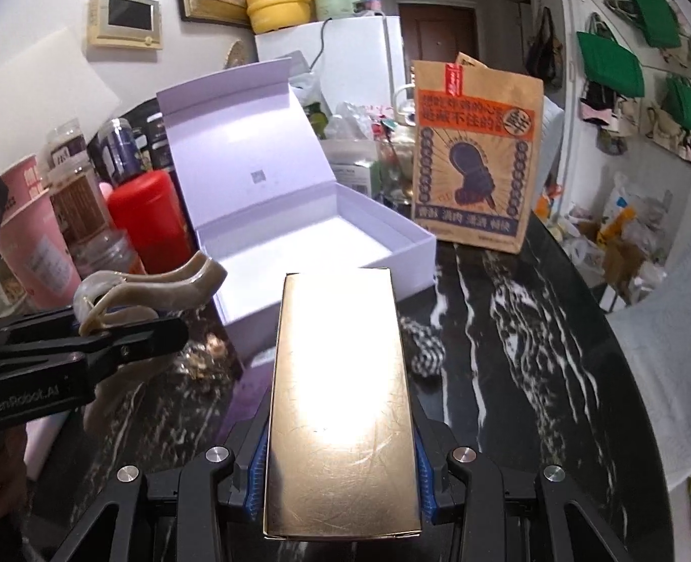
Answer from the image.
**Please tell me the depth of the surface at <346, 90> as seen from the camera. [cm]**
95.9 cm

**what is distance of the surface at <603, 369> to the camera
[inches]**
8.6 in

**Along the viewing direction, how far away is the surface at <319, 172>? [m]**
0.460 m

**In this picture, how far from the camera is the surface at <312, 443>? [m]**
0.081 m

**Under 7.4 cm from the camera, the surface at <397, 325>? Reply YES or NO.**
NO

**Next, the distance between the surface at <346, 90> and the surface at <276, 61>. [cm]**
64.0 cm

